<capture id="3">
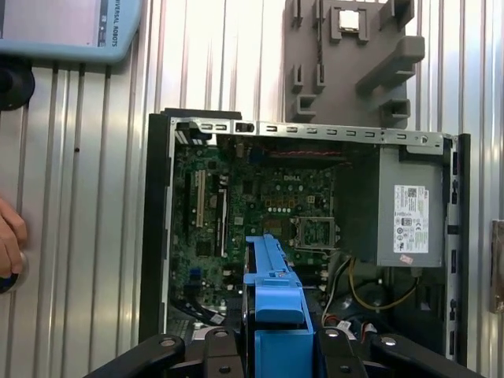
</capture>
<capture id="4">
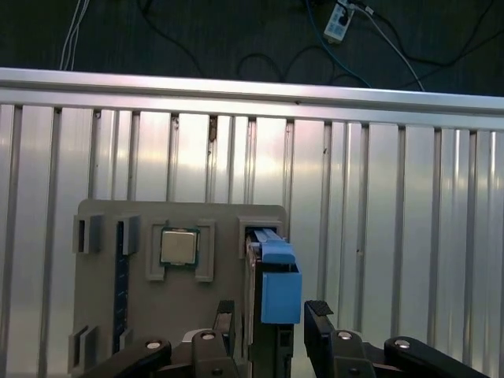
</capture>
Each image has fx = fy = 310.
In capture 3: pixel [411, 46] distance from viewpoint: 0.379 metres.
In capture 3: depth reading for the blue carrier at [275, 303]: 0.128 metres.
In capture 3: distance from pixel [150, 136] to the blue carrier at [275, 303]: 0.247 metres.
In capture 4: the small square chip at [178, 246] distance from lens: 0.297 metres.
